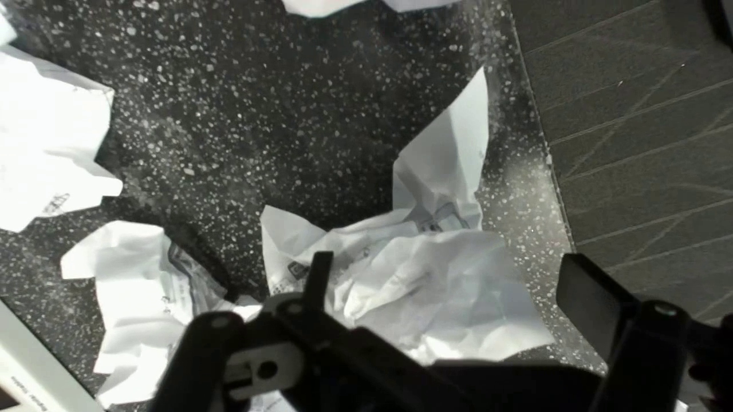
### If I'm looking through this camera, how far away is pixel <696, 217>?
About 109.3 cm from the camera.

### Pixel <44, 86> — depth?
About 18.1 cm.

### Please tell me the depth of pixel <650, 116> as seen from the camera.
It's roughly 99.4 cm from the lens.

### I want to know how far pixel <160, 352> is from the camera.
Somewhere near 18.5 cm.

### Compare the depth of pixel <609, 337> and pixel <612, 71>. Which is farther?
pixel <612, 71>

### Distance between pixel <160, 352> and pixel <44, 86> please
Close to 12.6 cm.

